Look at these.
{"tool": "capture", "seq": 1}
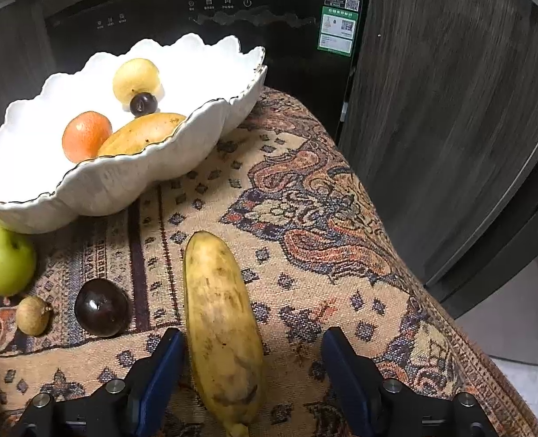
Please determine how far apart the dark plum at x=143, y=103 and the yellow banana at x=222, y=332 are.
0.226m
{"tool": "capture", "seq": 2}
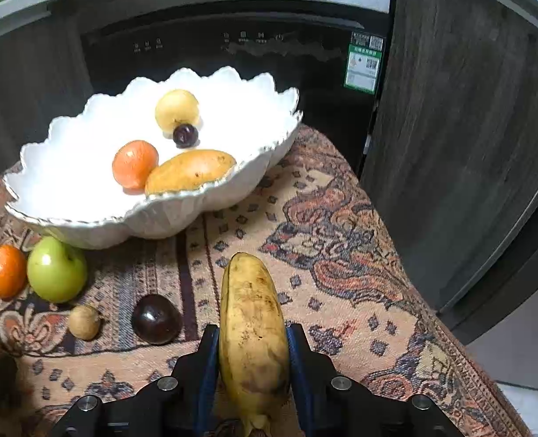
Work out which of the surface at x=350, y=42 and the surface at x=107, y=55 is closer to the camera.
the surface at x=350, y=42
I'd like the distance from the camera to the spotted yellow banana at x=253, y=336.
0.098m
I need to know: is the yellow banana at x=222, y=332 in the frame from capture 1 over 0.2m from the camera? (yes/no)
no
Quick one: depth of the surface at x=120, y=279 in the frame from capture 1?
0.135m
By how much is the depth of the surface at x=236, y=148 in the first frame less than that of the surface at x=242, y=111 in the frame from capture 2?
0.078m
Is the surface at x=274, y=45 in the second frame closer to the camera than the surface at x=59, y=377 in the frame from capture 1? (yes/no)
no
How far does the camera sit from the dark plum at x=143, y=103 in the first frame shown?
0.225m
